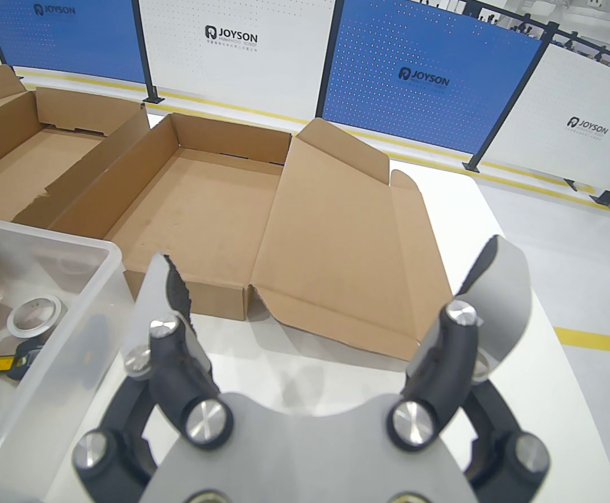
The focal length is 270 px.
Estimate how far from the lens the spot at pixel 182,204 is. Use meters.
0.406m.
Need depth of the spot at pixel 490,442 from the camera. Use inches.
2.7in.
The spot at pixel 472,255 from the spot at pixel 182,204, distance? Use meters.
0.462m.
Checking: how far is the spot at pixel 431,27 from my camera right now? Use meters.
1.726m.
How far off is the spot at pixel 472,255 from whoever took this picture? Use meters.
0.429m.
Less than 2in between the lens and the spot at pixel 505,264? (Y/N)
N.
